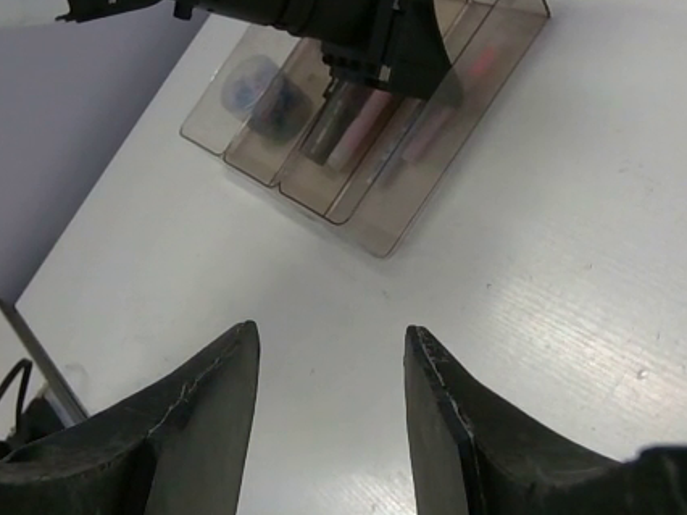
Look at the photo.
Of the spot at pixel (323, 163) and the spot at pixel (626, 73), the one with the larger depth is the spot at pixel (323, 163).
Along the camera's viewing axis, the spot at pixel (484, 91) is 47.6cm out.
The picture puts the spot at pixel (99, 91) at a depth of 73.7cm.
From the viewpoint of this photo, the spot at pixel (107, 120) is 75.5cm away.
The spot at pixel (484, 91) and the spot at pixel (626, 73) sit about 10.1cm from each other.
The vector from the spot at pixel (107, 120) to the spot at pixel (484, 263) has a length of 52.9cm.
